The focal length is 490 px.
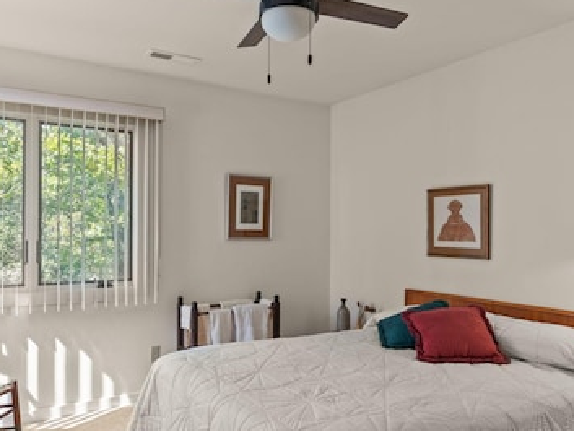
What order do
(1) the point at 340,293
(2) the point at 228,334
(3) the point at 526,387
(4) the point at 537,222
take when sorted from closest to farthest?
(3) the point at 526,387 → (4) the point at 537,222 → (2) the point at 228,334 → (1) the point at 340,293

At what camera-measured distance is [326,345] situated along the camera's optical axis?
9.62ft

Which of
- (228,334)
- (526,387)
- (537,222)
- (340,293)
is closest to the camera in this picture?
(526,387)

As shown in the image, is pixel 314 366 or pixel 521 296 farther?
pixel 521 296

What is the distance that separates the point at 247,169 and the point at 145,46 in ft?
4.59

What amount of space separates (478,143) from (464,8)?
1.00 meters

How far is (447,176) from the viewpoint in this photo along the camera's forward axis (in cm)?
368

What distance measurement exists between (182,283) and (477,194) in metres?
2.30

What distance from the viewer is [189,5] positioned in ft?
8.77

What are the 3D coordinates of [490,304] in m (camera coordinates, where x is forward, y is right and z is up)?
(3.32, 1.33, -0.60)

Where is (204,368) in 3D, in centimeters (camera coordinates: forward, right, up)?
(235, -41, -75)

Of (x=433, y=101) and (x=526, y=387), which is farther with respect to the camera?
(x=433, y=101)

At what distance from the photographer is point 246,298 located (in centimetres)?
423

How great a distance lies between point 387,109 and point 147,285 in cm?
242

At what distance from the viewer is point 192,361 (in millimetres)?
2449

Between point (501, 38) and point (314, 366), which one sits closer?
point (314, 366)

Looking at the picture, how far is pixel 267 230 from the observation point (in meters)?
4.37

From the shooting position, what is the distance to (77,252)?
343 centimetres

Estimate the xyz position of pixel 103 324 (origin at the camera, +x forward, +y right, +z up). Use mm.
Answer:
(3550, -1379, -817)

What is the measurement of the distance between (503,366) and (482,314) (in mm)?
393

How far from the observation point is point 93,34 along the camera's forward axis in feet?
10.0

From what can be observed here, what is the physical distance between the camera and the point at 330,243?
15.6 ft

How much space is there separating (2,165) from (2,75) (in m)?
0.61
